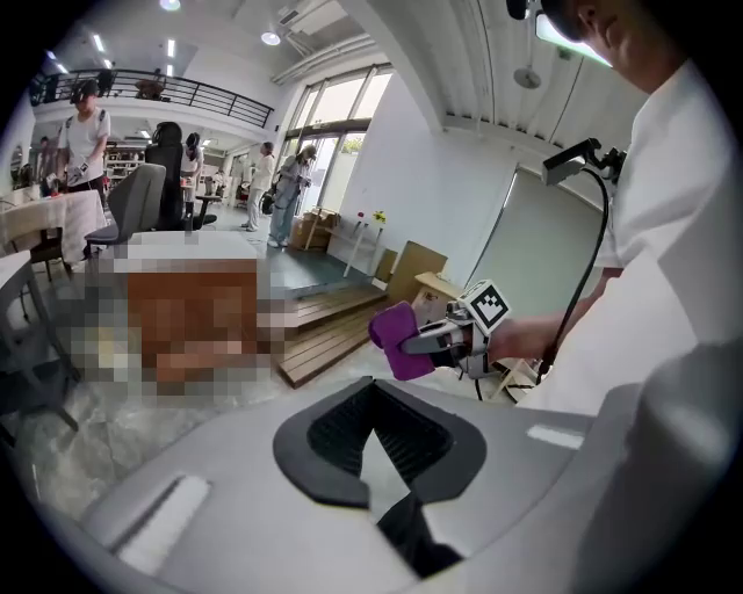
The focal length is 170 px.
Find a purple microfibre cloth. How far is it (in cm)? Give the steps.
Pixel: (392, 325)
Endpoints: (385, 309), (417, 378)
Size in the image = √((417 - 385)² + (378 - 309)²) = 76 px
Actual size ≈ 13.2 cm
Depth = focal length × actual size / size in the image = 170 × 13.2 / 76 = 29.5 cm
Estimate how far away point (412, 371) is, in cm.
28.2
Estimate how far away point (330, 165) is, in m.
3.375
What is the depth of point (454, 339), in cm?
25.4
